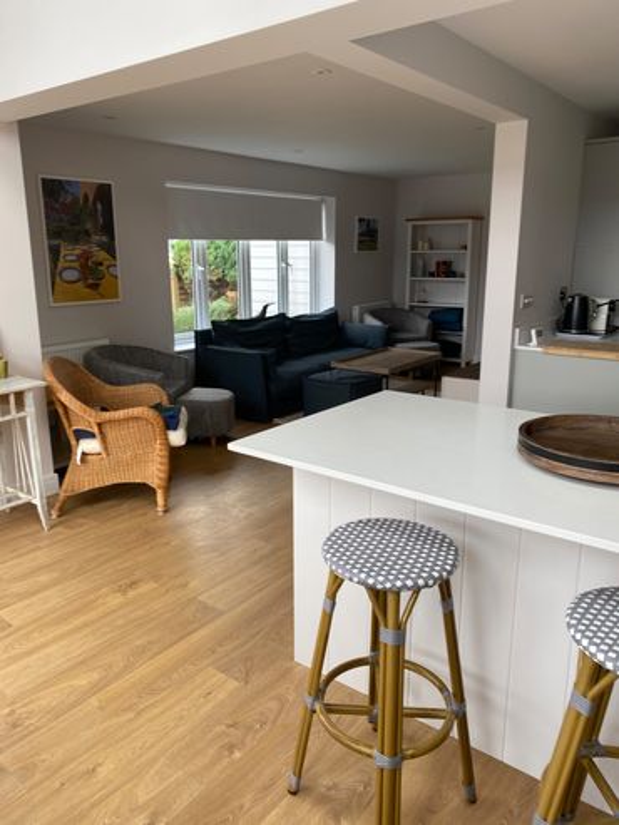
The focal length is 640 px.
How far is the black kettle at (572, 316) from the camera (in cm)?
402.7
